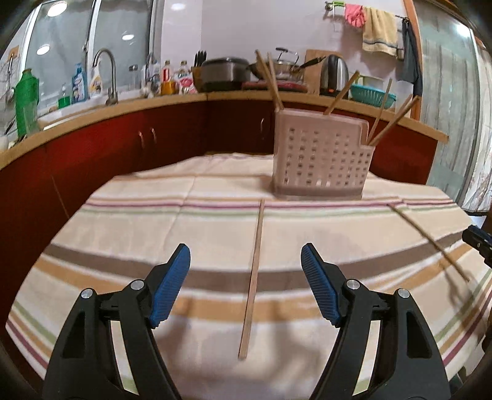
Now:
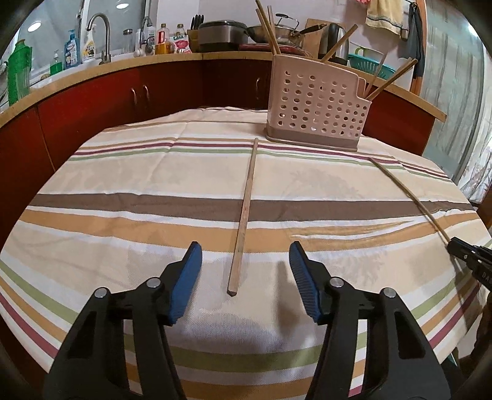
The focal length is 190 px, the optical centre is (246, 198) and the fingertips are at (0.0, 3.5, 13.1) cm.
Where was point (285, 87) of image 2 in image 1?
[290, 144]
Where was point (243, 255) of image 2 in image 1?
[252, 324]
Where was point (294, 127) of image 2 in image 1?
[300, 184]
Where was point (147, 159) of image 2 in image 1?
[158, 223]
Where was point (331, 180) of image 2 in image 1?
[335, 240]
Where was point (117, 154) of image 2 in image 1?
[128, 213]
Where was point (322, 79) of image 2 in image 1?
[326, 133]
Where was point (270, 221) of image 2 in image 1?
[277, 291]
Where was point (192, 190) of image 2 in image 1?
[203, 261]
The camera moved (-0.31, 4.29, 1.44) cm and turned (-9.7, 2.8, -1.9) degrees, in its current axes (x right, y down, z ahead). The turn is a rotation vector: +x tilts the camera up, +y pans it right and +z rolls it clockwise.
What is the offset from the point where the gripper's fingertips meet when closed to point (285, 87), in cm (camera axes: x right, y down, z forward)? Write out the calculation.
Match in image 1: (290, 144)
Lens distortion: too large to triangulate
Depth ~ 24.7 cm
Right of the camera ~ 5.9 cm
Down from the camera ~ -16.9 cm
From the fingertips = (right, down, depth) - fingertips = (5.9, -16.9, 24.7) - (0.0, 3.5, 13.1) = (5.9, -20.4, 11.6) cm
Between the fingers? no
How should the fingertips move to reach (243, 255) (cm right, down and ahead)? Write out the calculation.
Match in image 1: (252, 324)
Lens distortion: too large to triangulate
Depth ~ 14.3 cm
Right of the camera = (x - centre x) * depth / focal length = (243 - 246) * 14.3 / 190 = -0.2 cm
Down from the camera = (y - centre y) * depth / focal length = (255 - 198) * 14.3 / 190 = 4.3 cm
From the fingertips = (right, down, depth) - fingertips = (-0.2, 4.3, 14.3) - (0.0, 3.5, 13.1) = (-0.2, 0.8, 1.2) cm
Between the fingers? maybe
